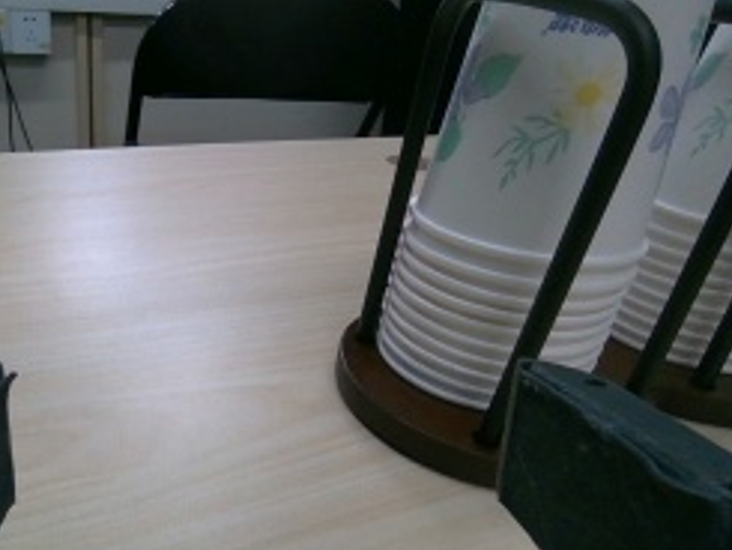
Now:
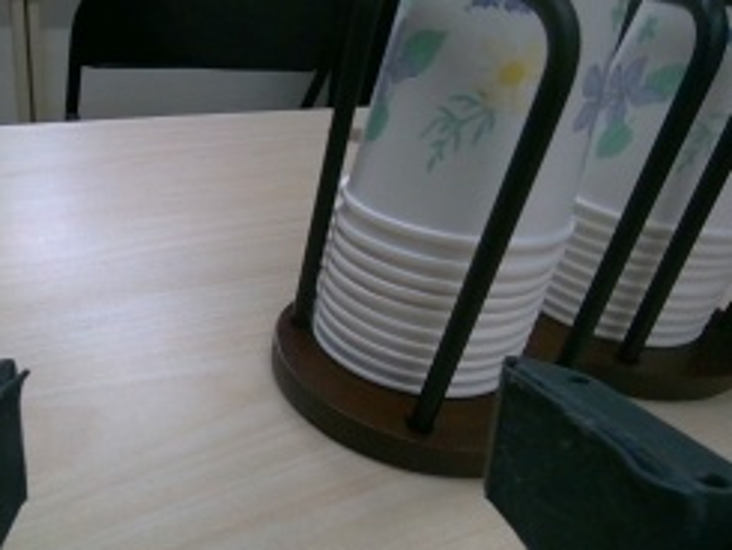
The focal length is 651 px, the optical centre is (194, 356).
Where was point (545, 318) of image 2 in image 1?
[614, 342]
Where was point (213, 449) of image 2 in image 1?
[279, 457]
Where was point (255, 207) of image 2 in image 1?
[316, 230]
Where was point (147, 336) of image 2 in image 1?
[213, 348]
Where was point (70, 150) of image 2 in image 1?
[134, 173]
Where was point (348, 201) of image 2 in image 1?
[417, 219]
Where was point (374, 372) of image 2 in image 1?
[440, 387]
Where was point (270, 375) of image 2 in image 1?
[335, 388]
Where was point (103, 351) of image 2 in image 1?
[170, 360]
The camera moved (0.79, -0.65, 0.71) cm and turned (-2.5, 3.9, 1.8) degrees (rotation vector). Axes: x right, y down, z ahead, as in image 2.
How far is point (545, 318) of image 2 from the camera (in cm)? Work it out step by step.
In image 1: (614, 342)
Lens distortion: small
Without the rotation = (614, 342) rotated by (2.5, -3.9, -1.8) degrees = (554, 303)
Parallax in y = 303 - 318 = -15 px
Pixels from centre = 303 - 356 = -53 px
Depth = (focal length * move down - pixels from centre * move ahead) / parallax = (651 * (-0.65) - (-53) * 0.71) / (-15) = (-423.15 - (-37.63)) / (-15) = -385.52 / (-15) = 25.7 cm
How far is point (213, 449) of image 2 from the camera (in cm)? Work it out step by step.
In image 1: (279, 457)
Lens distortion: small
Without the rotation = (279, 457) rotated by (2.5, -3.9, -1.8) degrees = (237, 426)
Parallax in x = 237 - 213 = 24 px
Pixels from centre = 237 - 194 = 43 px
Depth = (focal length * move right - pixels from centre * move ahead) / parallax = (651 * 0.79 - 43 * 0.71) / 24 = (514.29 - 30.53) / 24 = 483.76 / 24 = 20.2 cm
